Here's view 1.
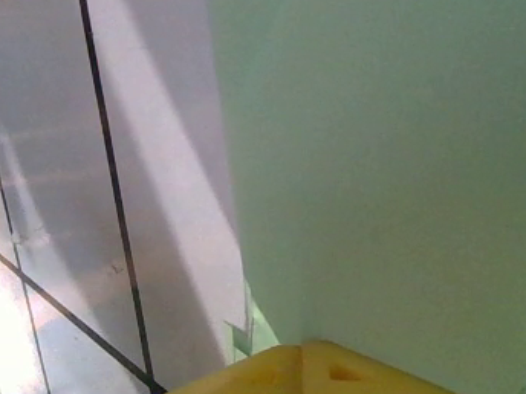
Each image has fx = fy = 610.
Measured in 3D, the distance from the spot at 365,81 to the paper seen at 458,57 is 0.013 meters.
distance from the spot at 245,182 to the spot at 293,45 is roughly 0.026 meters
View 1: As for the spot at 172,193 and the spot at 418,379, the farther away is the spot at 172,193.
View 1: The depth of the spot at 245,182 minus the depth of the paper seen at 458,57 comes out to 0.037 meters.
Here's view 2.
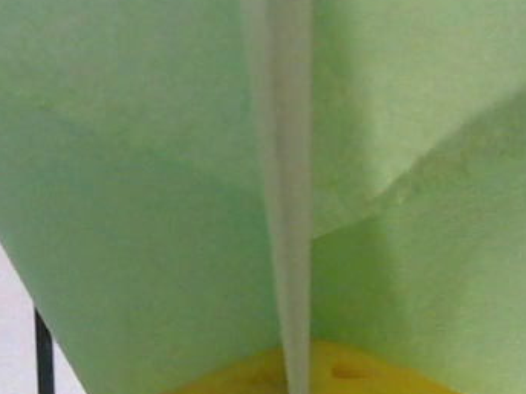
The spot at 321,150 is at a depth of 0.068 meters.
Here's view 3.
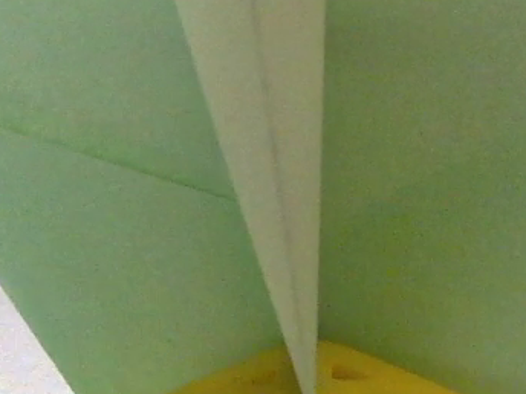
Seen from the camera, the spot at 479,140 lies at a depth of 0.070 meters.
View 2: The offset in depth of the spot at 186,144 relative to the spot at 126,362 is -0.024 meters.
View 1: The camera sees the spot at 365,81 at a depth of 0.071 meters.
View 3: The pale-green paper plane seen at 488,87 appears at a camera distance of 0.069 meters.
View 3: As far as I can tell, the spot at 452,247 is 0.075 meters from the camera.
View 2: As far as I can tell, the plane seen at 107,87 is 0.067 meters from the camera.
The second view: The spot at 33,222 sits 0.078 meters from the camera.
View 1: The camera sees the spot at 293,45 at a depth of 0.079 meters.
